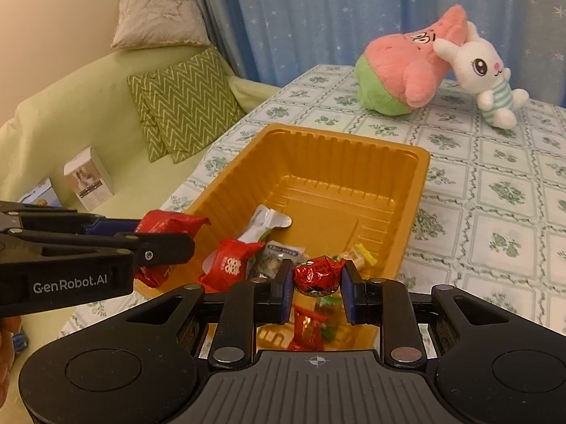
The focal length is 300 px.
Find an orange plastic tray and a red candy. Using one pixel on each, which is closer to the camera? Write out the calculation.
Orange plastic tray: pixel (345, 189), depth ≈ 38.6 cm
Red candy: pixel (226, 271), depth ≈ 25.9 cm
Comparison: 25.9 < 38.6
Closer to the camera: red candy
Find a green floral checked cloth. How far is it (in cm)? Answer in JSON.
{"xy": [530, 217], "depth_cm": 30.8}
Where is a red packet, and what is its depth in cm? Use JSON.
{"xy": [156, 220], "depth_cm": 16.9}
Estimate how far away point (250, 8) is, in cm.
108.0
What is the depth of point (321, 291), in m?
0.130
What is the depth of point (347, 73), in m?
0.688
